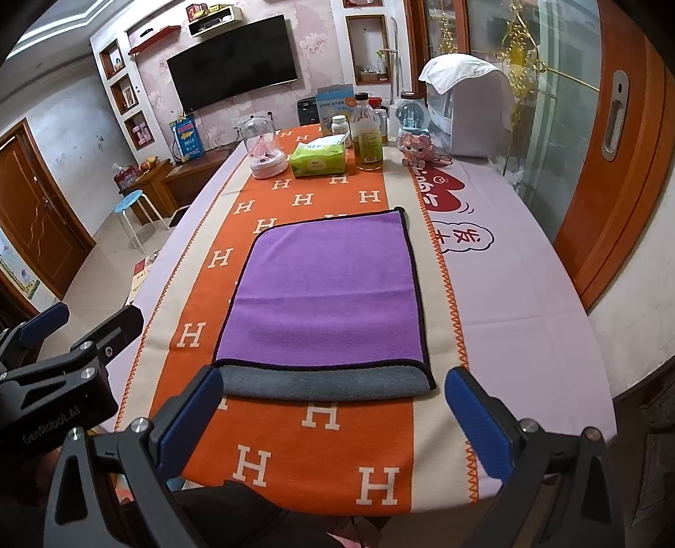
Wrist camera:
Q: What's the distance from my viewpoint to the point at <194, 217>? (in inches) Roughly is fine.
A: Depth: 25 inches.
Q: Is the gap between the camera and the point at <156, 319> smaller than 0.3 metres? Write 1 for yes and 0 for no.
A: 0
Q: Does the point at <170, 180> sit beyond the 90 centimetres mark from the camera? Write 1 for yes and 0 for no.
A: 1
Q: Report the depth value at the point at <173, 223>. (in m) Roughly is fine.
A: 2.13 metres, roughly.
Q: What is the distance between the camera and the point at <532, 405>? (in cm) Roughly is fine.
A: 24 centimetres or so.
